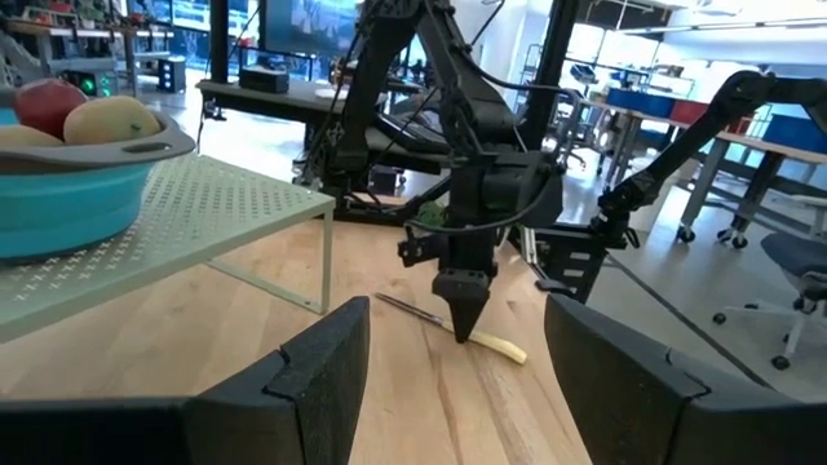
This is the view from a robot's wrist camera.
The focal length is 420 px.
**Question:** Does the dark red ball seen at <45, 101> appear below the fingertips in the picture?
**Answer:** no

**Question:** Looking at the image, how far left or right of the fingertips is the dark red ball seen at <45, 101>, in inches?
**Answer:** left by 11.2 in

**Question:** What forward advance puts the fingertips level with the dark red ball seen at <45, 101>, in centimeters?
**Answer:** 22.4 cm

